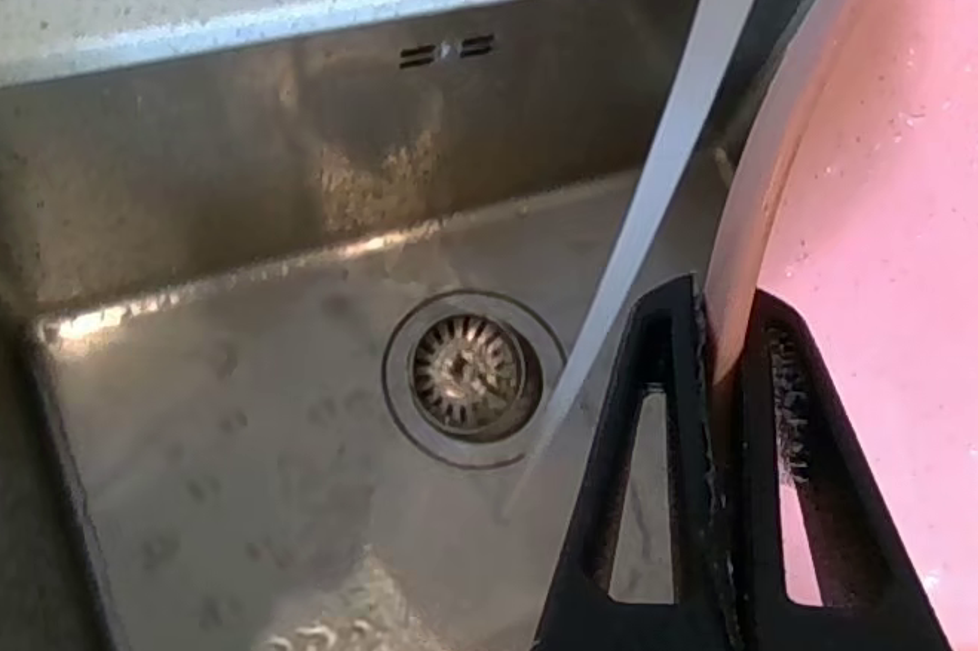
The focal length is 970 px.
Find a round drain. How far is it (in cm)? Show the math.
Location: (471, 356)
Endpoints: (431, 454), (500, 296)
Size in the image = sqrt((500 - 431)^2 + (454 - 296)^2) = 172 px
Physical size ≈ 11.6 cm
Depth = focal length * physical size / size in the image = 970 * 11.6 / 172 = 65.4 cm
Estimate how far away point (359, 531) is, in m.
0.57
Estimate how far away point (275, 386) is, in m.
0.58
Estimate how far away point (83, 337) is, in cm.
56.1
